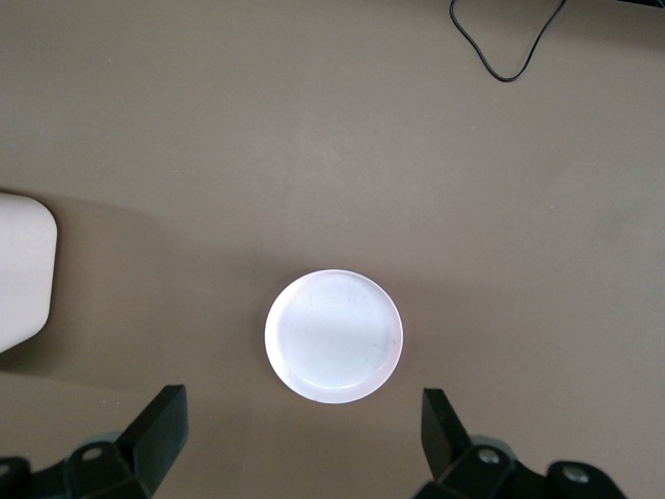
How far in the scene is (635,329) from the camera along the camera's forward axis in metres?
0.55

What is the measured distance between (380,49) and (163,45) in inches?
11.19

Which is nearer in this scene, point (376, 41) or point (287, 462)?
point (376, 41)

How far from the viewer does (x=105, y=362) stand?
565 millimetres

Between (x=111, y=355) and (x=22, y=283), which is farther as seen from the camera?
(x=111, y=355)

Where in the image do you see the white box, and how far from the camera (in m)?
(23, 270), 0.472 m

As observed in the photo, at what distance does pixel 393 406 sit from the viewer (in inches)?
22.33

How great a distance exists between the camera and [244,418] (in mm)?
571

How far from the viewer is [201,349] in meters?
0.56

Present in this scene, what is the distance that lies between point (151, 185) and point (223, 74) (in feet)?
0.58

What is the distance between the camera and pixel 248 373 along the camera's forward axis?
0.56 meters

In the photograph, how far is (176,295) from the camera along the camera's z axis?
21.84 inches

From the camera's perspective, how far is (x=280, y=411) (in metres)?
0.57

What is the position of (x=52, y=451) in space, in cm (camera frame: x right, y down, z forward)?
(-41.0, 29.1, 57.8)

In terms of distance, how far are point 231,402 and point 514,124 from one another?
1.786ft

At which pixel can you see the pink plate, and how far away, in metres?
[334,336], 0.554 metres

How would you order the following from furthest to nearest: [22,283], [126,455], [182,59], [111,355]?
[111,355]
[182,59]
[22,283]
[126,455]

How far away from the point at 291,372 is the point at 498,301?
0.987 ft

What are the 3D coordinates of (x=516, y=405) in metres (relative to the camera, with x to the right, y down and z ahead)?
(0.257, 0.219, 0.565)
